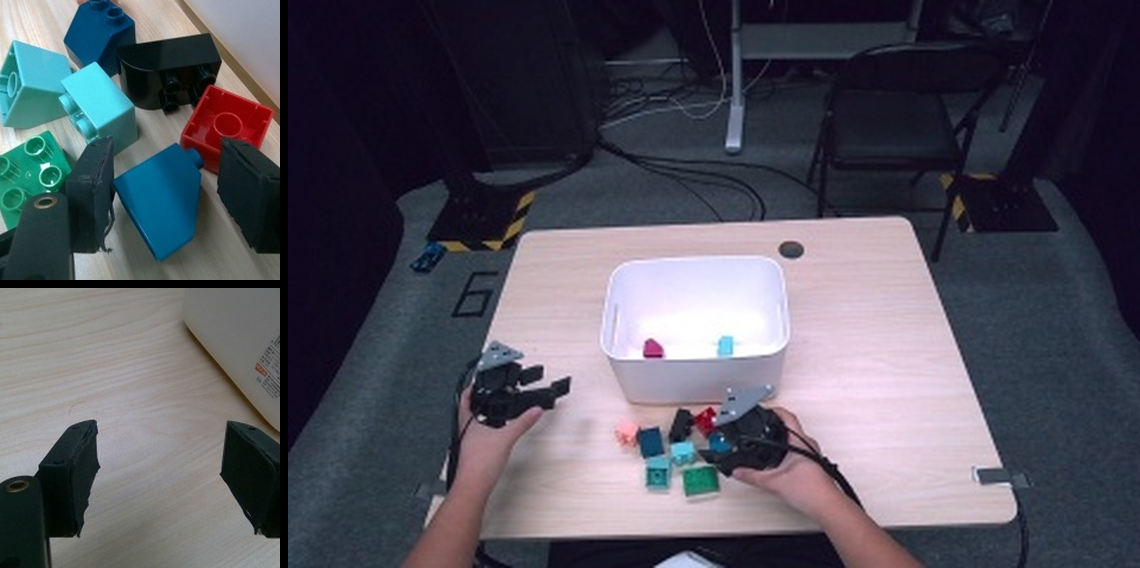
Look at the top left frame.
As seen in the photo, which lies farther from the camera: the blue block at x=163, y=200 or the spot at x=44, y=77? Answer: The spot at x=44, y=77.
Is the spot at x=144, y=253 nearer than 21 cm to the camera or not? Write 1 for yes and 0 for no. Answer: 1
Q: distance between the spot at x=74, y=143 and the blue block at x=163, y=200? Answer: Approximately 6.6 cm.
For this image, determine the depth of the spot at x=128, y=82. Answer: Approximately 12.9 cm.
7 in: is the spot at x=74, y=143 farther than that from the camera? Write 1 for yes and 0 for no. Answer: 0
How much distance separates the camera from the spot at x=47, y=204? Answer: Approximately 6.6 cm.
